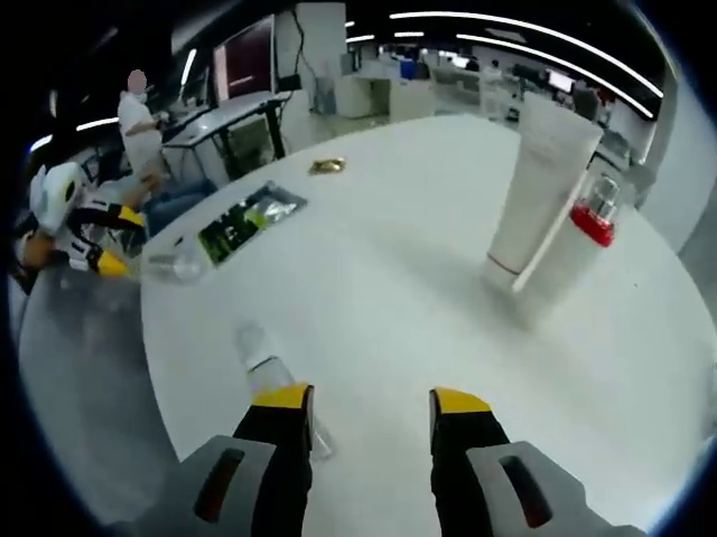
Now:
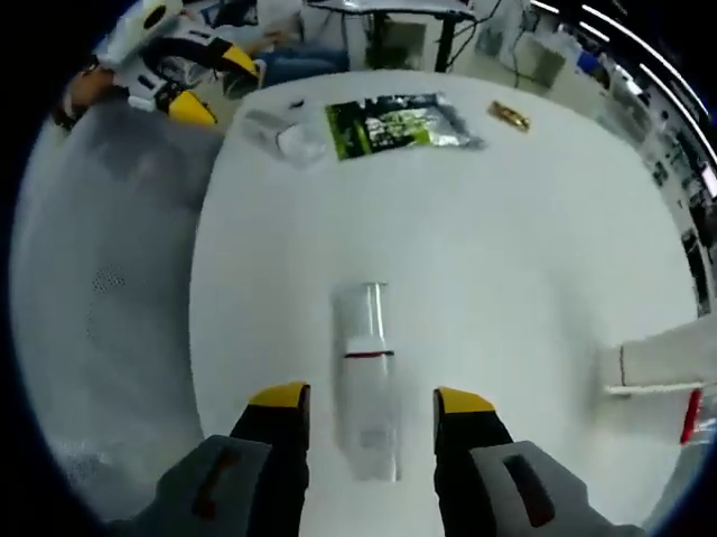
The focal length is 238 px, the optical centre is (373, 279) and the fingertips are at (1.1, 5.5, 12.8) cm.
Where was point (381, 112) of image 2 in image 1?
[233, 219]
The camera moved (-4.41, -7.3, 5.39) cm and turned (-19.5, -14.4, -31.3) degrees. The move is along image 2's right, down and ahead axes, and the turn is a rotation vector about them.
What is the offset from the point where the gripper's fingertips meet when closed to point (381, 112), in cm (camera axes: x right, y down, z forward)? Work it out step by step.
Match in image 1: (233, 219)
Lens distortion: too large to triangulate
Depth ≈ 22.2 cm
Right of the camera ≈ 0.9 cm
Down from the camera ≈ -19.2 cm
Offset = (right, down, depth) − fingertips = (0.9, -19.2, 22.2) − (1.1, 5.5, 12.8) = (-0.2, -24.7, 9.4) cm
Between the fingers? no
